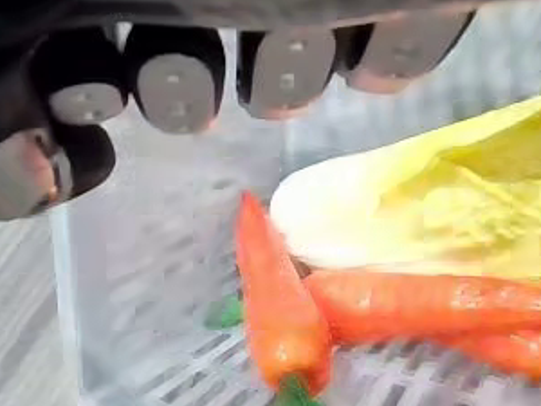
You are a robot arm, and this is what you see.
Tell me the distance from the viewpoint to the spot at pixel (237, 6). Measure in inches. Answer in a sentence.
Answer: The distance between the lens and the spot at pixel (237, 6) is 2.6 inches.
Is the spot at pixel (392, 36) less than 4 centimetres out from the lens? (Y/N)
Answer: N
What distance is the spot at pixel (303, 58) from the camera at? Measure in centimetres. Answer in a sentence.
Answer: From the viewpoint of this photo, the spot at pixel (303, 58) is 9.2 centimetres away.
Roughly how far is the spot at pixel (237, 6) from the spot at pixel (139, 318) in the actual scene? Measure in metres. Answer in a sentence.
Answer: The estimated distance from the spot at pixel (139, 318) to the spot at pixel (237, 6) is 0.245 metres.
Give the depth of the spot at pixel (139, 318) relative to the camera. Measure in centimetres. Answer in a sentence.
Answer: From the lens, the spot at pixel (139, 318) is about 28.7 centimetres away.
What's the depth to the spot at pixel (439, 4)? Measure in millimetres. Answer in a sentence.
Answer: The range from the camera to the spot at pixel (439, 4) is 65 millimetres.
